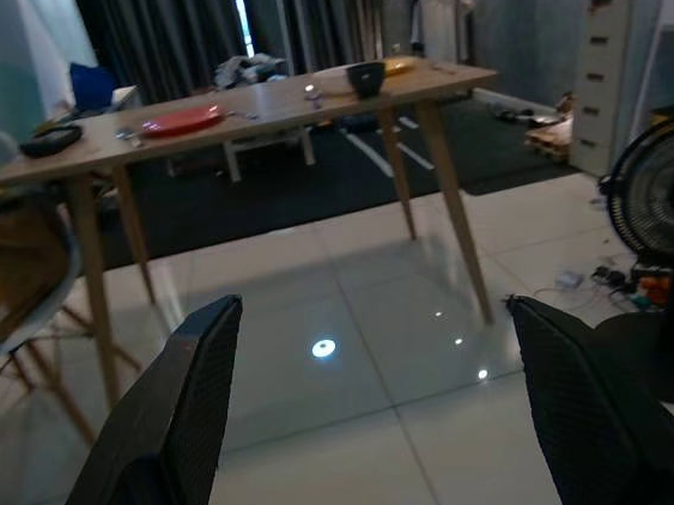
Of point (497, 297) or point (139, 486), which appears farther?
point (497, 297)

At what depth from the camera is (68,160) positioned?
0.93 m

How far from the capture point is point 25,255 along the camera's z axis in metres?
0.97

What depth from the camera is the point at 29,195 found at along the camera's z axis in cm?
107.9

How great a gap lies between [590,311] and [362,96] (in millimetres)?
857

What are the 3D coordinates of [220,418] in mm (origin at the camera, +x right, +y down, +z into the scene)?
(-21, 30, 86)

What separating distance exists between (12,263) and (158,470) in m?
1.07

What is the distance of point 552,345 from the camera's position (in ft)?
0.30

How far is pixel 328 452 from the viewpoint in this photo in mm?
1038

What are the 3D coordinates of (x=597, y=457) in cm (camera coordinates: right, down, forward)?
(4.1, 3.2, 7.8)

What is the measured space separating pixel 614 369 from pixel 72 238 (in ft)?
4.11

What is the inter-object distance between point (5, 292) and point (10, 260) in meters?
0.07

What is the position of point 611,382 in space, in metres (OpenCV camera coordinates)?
(0.042, 0.020, 0.075)

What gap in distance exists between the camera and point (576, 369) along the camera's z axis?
0.08 meters

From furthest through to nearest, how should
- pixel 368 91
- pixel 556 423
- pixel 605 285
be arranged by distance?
pixel 605 285
pixel 368 91
pixel 556 423

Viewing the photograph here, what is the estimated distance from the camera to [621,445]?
0.07m

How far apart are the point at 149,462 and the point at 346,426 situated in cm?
109.3

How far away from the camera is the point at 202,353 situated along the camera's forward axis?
0.264ft

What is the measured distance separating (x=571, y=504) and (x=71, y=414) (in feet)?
3.91

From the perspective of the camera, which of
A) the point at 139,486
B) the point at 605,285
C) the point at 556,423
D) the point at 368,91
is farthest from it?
the point at 605,285

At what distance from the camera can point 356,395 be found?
46.15 inches

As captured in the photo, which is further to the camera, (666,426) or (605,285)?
(605,285)
